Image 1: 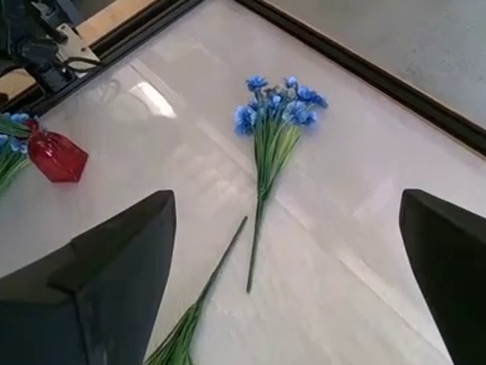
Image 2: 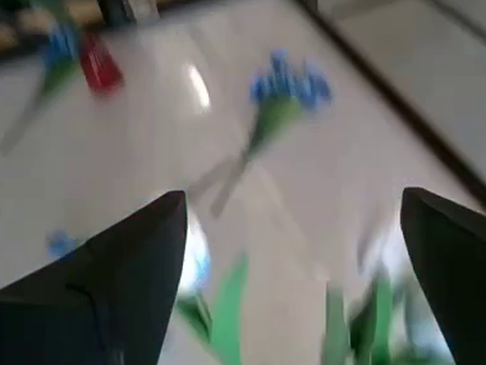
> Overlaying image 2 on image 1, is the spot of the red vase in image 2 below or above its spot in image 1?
above
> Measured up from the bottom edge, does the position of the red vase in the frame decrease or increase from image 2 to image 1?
decrease
